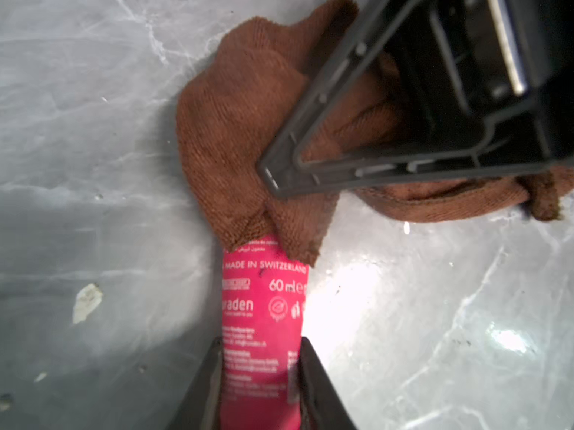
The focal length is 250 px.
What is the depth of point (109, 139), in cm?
10.7
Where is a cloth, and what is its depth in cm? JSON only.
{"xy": [247, 119], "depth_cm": 8.9}
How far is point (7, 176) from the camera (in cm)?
9.7
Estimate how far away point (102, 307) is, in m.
0.09
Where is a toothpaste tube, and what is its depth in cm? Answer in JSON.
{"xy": [264, 312], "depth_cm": 8.8}
